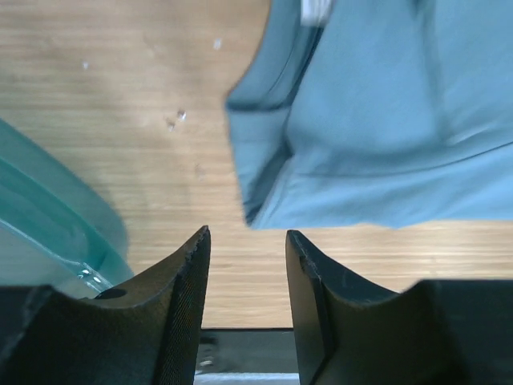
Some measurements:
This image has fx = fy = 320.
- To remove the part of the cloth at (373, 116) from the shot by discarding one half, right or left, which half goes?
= right
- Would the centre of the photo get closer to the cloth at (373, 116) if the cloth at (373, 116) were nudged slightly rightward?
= no
